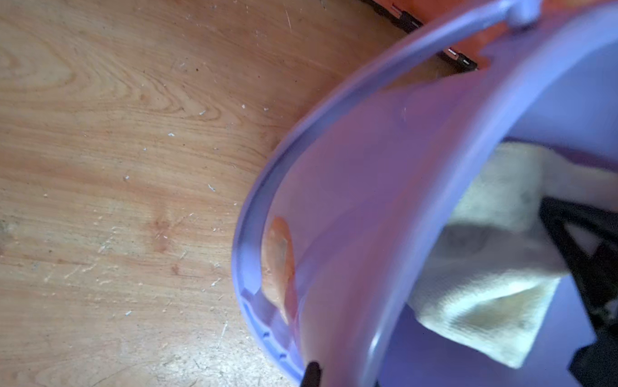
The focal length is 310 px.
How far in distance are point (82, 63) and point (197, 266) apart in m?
0.17

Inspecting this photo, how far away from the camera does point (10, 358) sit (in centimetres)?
23.9

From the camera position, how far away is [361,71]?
0.11 metres

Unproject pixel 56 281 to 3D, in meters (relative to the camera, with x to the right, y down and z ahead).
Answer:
(-0.186, 0.062, 0.244)

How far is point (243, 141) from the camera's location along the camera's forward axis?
274 millimetres

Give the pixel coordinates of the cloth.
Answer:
[488, 271]

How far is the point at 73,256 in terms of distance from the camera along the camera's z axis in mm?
246

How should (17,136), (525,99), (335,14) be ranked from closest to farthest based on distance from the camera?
(525,99)
(17,136)
(335,14)

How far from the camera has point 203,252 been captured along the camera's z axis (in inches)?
10.54

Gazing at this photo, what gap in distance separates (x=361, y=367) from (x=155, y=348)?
0.26 metres

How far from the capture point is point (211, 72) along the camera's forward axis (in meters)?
0.27

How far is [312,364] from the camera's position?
0.07 meters

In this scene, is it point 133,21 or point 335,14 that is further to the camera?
point 335,14

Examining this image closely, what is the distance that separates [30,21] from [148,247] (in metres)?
0.17

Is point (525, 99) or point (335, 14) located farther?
point (335, 14)

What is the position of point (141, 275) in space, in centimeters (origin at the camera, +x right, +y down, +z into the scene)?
(-13.2, 6.2, 25.7)

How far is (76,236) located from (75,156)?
0.184 ft

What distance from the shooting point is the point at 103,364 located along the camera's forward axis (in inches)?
9.93
